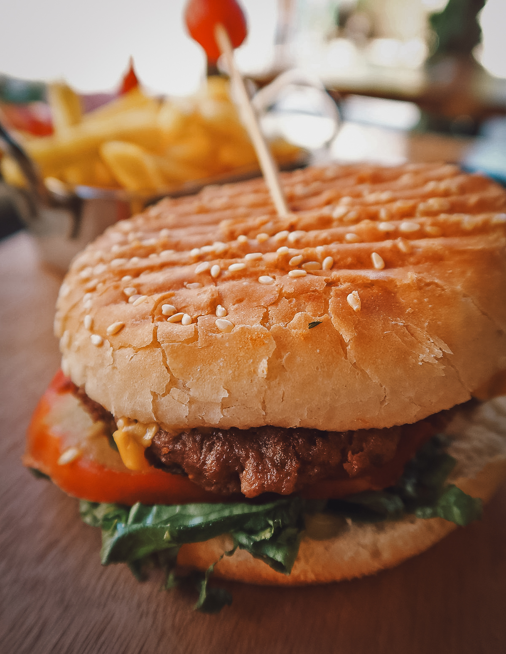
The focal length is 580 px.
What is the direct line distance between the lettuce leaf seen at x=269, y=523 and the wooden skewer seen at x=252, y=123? 11.4 cm
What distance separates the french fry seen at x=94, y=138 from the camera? 22.2 cm
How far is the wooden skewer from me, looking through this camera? 17.3 cm
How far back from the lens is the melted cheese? 12.7 cm
